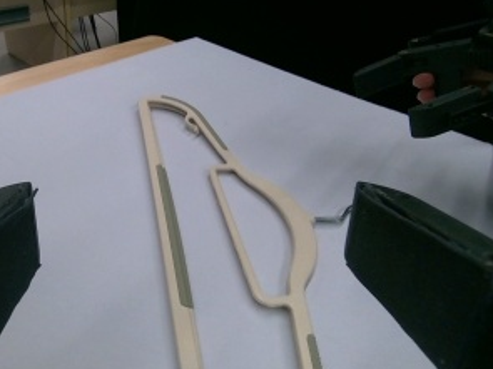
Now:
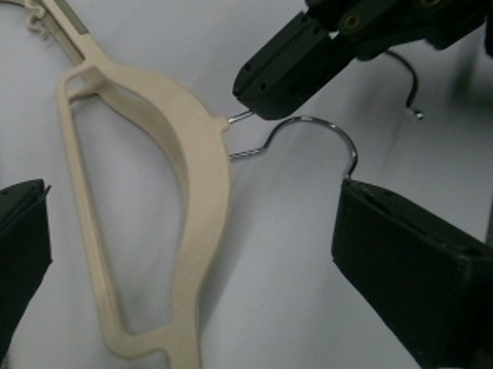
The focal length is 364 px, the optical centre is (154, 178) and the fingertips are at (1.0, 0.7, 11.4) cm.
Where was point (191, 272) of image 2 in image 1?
[303, 270]
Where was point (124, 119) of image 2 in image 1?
[252, 189]
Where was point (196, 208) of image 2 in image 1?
[299, 243]
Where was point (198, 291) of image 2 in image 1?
[305, 283]
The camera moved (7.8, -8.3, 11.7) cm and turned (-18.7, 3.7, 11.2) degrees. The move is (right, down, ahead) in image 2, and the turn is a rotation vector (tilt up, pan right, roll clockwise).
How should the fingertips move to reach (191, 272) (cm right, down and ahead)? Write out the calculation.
In image 1: (303, 270)
Lens distortion: small
Corrected for the turn = (303, 270) rotated by (18.7, -3.7, -11.2) degrees = (277, 122)
Parallax in y = 122 - 272 = -150 px
Pixels from centre = 122 - 178 = -56 px
Depth = (focal length × move down - pixels from centre × move ahead) / parallax = (364 × (-8.3) - (-56) × 11.7) / (-150) = (-3021.2 - (-655.2)) / (-150) = -2366 / (-150) = 15.8 cm
Right of the camera = (x - centre x) × depth / focal length = (191 - 154) × 15.8 / 364 = 1.6 cm
Down from the camera = (y - centre y) × depth / focal length = (272 - 178) × 15.8 / 364 = 4.1 cm
Offset = (right, down, depth) - fingertips = (1.6, 4.1, 15.8) - (1.0, 0.7, 11.4) = (0.6, 3.4, 4.4) cm
Would closing now pinch that exact spot? no
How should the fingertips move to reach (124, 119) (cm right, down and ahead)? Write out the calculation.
In image 1: (252, 189)
Lens distortion: small
Corrected for the turn = (252, 189) rotated by (18.7, -3.7, -11.2) degrees = (220, 50)
Parallax in x = 220 - 124 = 96 px
Pixels from centre = 220 - 154 = 66 px
Depth = (focal length × move right - pixels from centre × move ahead) / parallax = (364 × 7.8 - 66 × 11.7) / 96 = (2839.2 - 772.2) / 96 = 2067 / 96 = 21.5 cm
Right of the camera = (x - centre x) × depth / focal length = (124 - 154) × 21.5 / 364 = -1.8 cm
Down from the camera = (y - centre y) × depth / focal length = (119 - 178) × 21.5 / 364 = -3.5 cm
Offset = (right, down, depth) - fingertips = (-1.8, -3.5, 21.5) - (1.0, 0.7, 11.4) = (-2.8, -4.2, 10.1) cm
Would closing now pinch that exact spot? no
